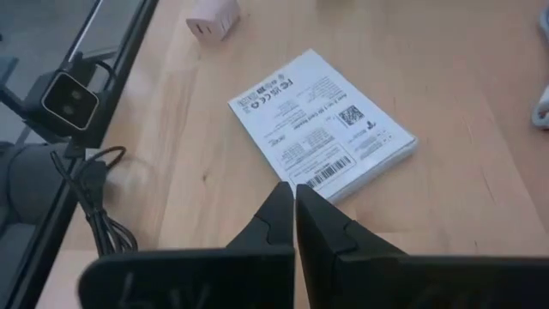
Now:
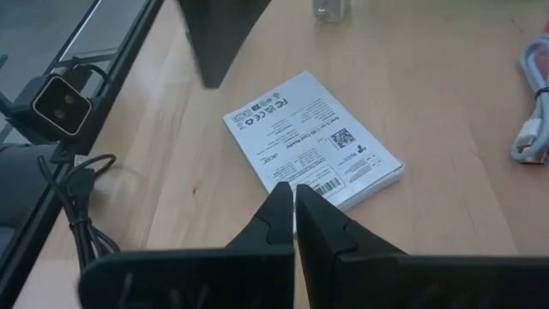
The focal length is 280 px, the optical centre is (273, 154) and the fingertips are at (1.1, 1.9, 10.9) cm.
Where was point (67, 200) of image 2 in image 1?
[81, 193]
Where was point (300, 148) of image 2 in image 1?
[308, 128]
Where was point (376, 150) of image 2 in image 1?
[386, 125]
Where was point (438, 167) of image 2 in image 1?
[453, 139]
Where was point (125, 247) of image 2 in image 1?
[140, 236]
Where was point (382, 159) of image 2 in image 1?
[393, 134]
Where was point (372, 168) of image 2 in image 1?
[383, 144]
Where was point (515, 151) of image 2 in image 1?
[537, 117]
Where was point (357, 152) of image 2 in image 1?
[366, 128]
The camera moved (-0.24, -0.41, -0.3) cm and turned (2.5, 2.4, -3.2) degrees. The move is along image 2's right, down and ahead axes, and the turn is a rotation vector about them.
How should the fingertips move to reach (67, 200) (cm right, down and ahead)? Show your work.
Same point in image 1: (81, 193)
Lens distortion: small
With the camera's turn undone = (81, 193) rotated by (-2.5, -2.4, 3.2) degrees = (60, 195)
Parallax in x = 60 - 67 = -7 px, too small to triangulate
Depth ~ 19.9 cm
Right of the camera ~ -14.9 cm
Down from the camera ~ 3.3 cm
From the fingertips = (right, down, depth) - fingertips = (-14.9, 3.3, 19.9) - (1.1, 1.9, 10.9) = (-16.0, 1.4, 9.0) cm
Would closing now pinch that exact spot? no
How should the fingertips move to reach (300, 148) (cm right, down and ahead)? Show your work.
Same point in image 1: (308, 128)
Lens distortion: small
With the camera's turn undone = (308, 128) rotated by (-2.5, -2.4, 3.2) degrees = (297, 142)
Parallax in y = 142 - 148 = -6 px, too small to triangulate
Depth ~ 19.9 cm
Right of the camera = (x - centre x) * depth / focal length = (300 - 273) * 19.9 / 280 = 1.9 cm
Down from the camera = (y - centre y) * depth / focal length = (148 - 154) * 19.9 / 280 = -0.4 cm
From the fingertips = (right, down, depth) - fingertips = (1.9, -0.4, 19.9) - (1.1, 1.9, 10.9) = (0.8, -2.3, 9.0) cm
Would closing now pinch that exact spot? no
